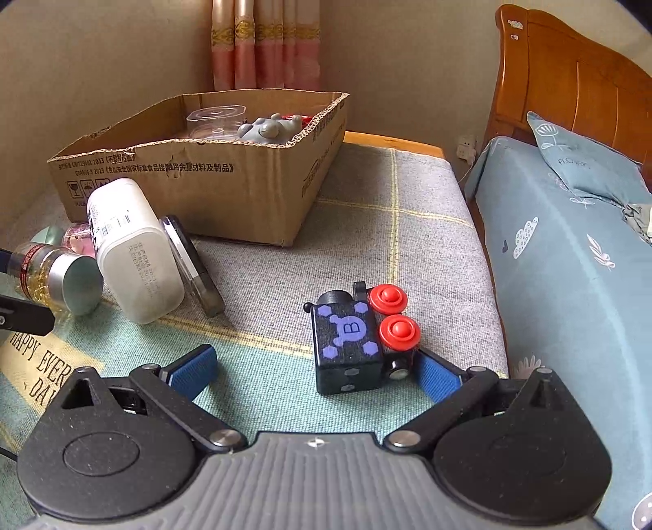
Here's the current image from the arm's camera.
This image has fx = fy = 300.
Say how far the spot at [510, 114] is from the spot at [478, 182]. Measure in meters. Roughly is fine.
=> 0.33
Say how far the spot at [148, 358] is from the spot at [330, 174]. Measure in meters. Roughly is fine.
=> 0.25
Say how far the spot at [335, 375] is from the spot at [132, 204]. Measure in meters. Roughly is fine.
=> 0.14
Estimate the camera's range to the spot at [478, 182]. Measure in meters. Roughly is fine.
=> 1.07
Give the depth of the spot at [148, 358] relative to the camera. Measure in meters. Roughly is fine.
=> 0.15
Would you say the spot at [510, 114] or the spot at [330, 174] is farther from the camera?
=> spot at [510, 114]
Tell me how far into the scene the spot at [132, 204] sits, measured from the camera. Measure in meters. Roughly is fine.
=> 0.15
